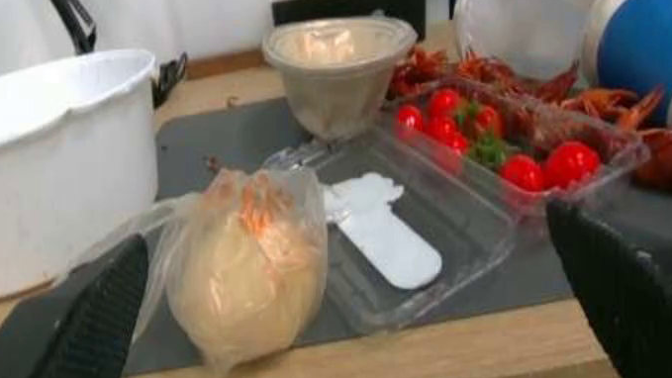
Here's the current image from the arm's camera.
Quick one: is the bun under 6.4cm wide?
Nope.
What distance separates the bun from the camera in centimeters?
About 23.2cm.
